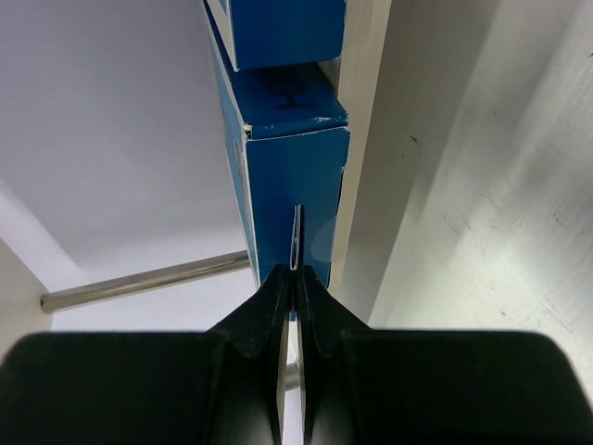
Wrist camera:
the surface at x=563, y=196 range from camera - 12.2 centimeters
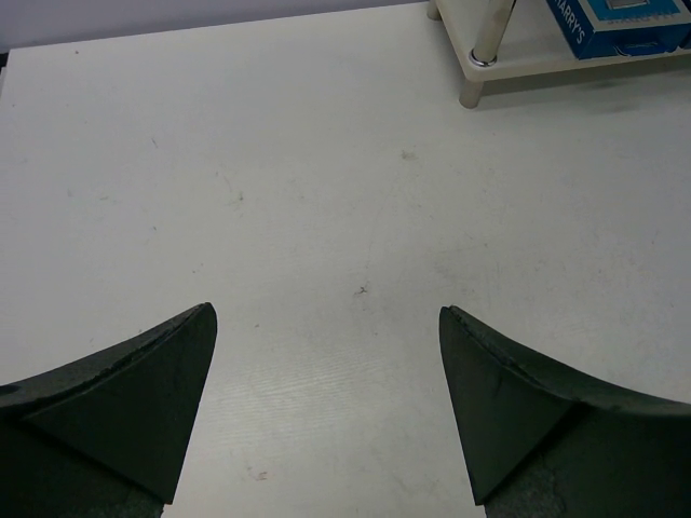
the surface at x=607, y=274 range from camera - 42.2 centimeters
